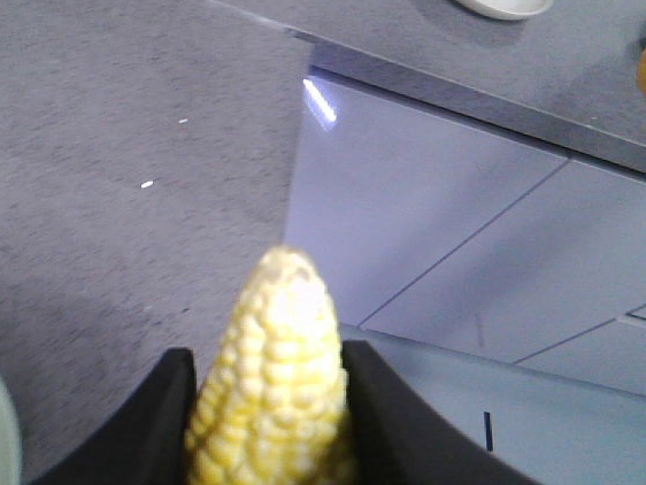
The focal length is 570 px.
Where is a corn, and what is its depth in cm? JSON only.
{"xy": [271, 466], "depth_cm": 8.5}
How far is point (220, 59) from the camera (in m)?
0.56
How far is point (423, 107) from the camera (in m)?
0.70
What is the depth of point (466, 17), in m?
0.72
